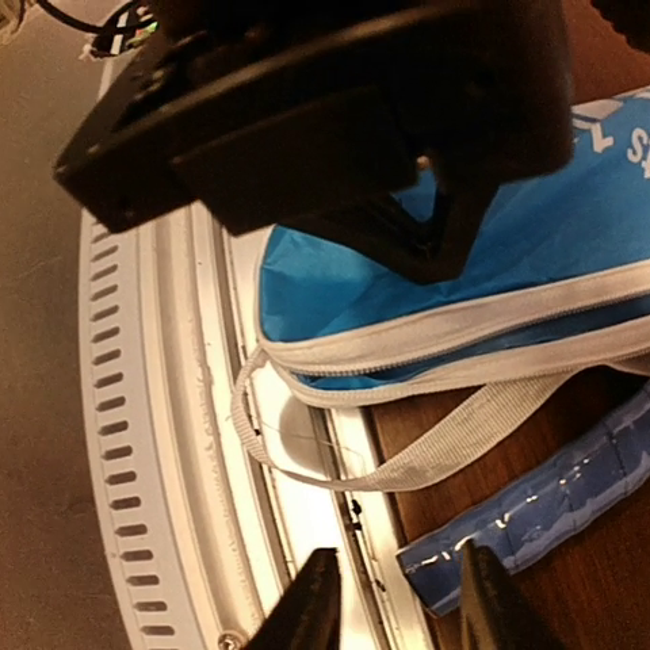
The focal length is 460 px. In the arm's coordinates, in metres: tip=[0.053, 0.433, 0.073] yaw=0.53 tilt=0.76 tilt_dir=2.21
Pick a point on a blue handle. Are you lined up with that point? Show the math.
Blue handle: pixel (596, 470)
Spot straight below the gripper: (416, 539)
Gap right in the image ≈ 0.058 m
Gap up in the image ≈ 0.019 m
Image right, in the arm's axes = (cos(yaw), sin(yaw)) = (cos(0.53), sin(0.53)) = (0.863, 0.506)
Image up, in the arm's axes = (-sin(yaw), cos(yaw)) = (-0.506, 0.863)
Move = gap right · image right + gap up · image up = 0.058 · (0.863, 0.506) + 0.019 · (-0.506, 0.863) = (0.040, 0.046) m
Target = tip + move = (0.053, 0.433) + (0.040, 0.046) = (0.093, 0.479) m
Distance to move = √(0.040² + 0.046²) = 0.061 m
Lined up (within 0.02 m)? 0.061 ≥ 0.02, so no
